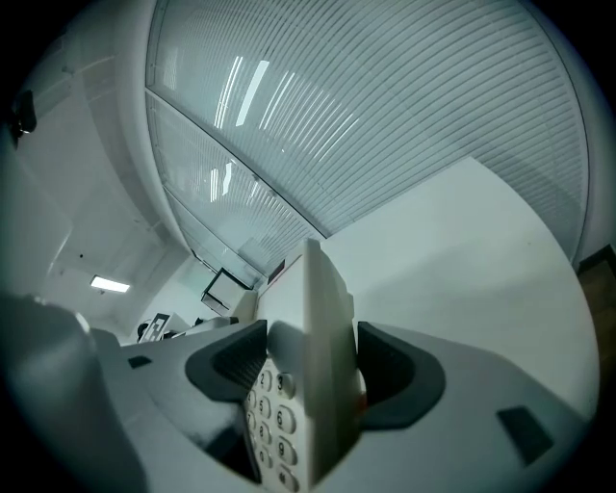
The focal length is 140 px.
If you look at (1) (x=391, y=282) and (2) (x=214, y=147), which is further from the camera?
(2) (x=214, y=147)

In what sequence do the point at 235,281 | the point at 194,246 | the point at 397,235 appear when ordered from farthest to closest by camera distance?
the point at 194,246 → the point at 235,281 → the point at 397,235

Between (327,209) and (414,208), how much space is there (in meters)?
0.353

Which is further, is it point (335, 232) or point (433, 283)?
point (335, 232)

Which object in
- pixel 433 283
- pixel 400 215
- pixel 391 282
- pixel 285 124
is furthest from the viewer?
pixel 285 124

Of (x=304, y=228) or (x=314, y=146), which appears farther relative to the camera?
(x=304, y=228)

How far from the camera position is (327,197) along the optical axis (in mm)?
566

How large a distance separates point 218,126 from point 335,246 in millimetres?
780

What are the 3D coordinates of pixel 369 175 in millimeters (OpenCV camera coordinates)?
(196, -231, 428)

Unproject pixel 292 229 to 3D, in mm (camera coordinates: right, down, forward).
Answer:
(-93, -93, 791)

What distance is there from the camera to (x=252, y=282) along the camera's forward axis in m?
2.234

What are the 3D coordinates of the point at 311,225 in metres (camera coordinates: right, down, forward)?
(0.011, -0.098, 0.681)

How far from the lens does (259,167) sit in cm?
59.9

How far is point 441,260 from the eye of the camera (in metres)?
0.183

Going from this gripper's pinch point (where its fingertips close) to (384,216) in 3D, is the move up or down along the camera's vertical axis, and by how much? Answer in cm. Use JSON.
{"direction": "up", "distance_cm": 14.6}

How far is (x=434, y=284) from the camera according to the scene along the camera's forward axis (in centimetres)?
17.1

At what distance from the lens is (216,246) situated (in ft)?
5.893

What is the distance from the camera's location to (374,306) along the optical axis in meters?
0.236

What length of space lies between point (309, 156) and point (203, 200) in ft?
3.504

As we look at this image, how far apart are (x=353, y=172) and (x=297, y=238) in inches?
18.86

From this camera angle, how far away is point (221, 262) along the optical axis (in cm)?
230.4

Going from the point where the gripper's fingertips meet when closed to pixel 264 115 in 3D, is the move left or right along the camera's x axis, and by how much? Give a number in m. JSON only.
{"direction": "left", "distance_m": 0.155}

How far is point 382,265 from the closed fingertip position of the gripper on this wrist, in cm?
24.7

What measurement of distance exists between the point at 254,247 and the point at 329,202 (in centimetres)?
85.8

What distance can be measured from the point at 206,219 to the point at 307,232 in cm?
120.2

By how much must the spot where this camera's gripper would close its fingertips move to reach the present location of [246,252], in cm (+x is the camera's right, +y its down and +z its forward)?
(-61.1, 1.0, 127.3)

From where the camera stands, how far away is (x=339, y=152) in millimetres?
418
